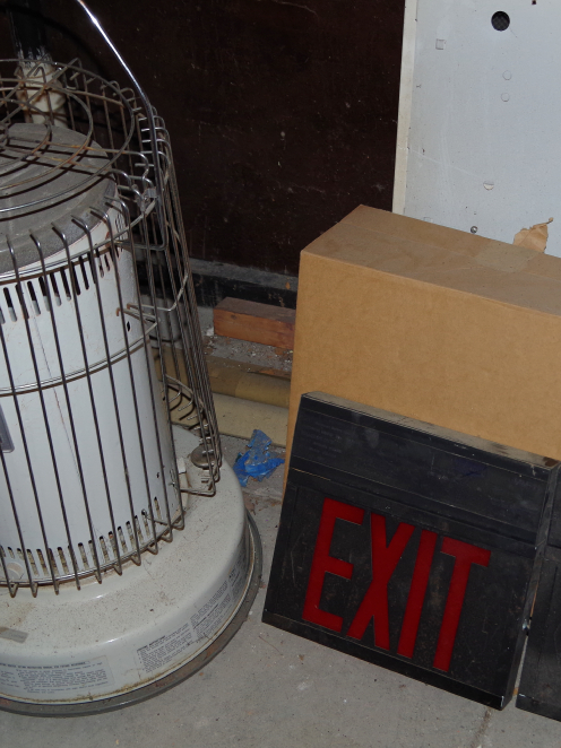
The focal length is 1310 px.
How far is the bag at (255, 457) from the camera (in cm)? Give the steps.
Opposite edges: (235, 472), (270, 439)
Actual span ≈ 6.6 cm
Span in the image = √((270 − 235)² + (472 − 439)²) = 48 px
Depth = focal length × actual span / span in the image = 1310 × 6.6 / 48 = 180.1 cm
